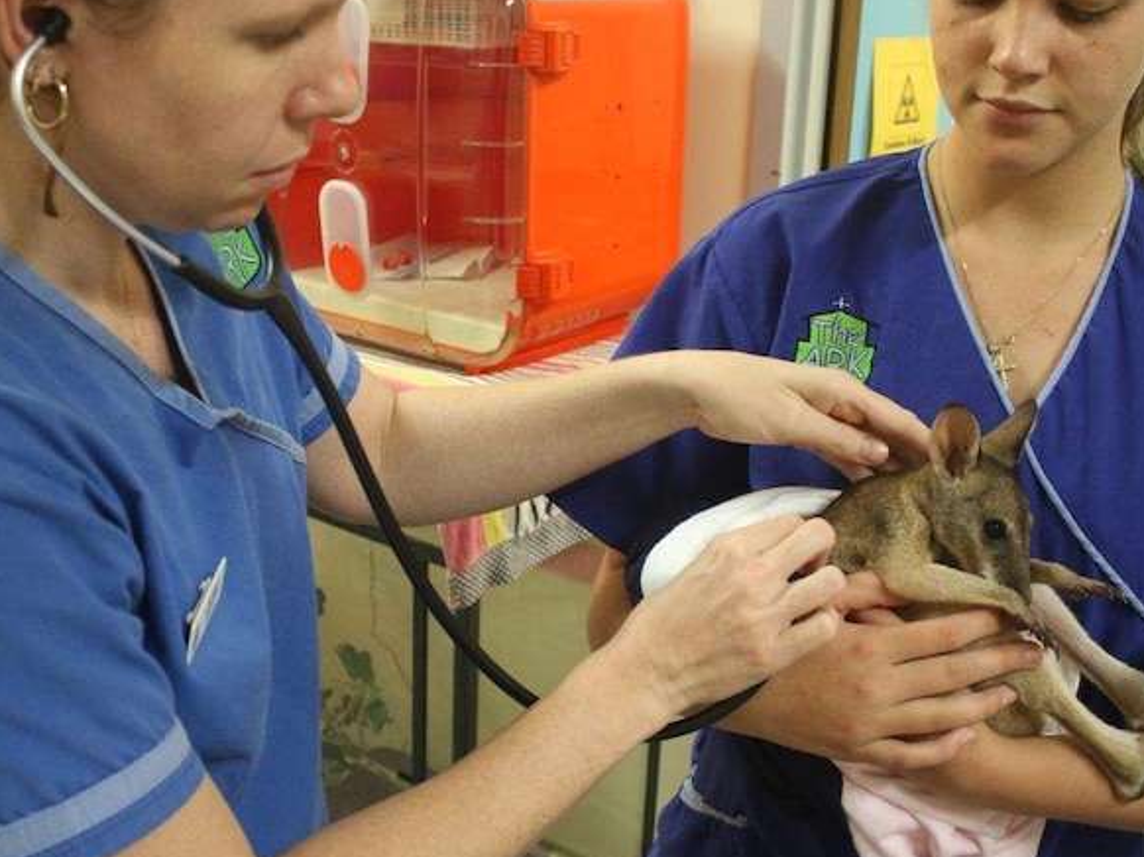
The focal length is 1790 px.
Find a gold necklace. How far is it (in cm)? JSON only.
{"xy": [970, 289], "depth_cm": 103.4}
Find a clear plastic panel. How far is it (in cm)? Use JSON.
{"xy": [427, 164], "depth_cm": 180.6}
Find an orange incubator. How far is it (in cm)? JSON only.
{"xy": [496, 140], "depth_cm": 170.6}
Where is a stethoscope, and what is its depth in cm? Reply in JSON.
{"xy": [305, 350], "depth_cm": 91.9}
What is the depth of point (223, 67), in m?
0.780
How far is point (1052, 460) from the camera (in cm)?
98.9
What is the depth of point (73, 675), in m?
0.751
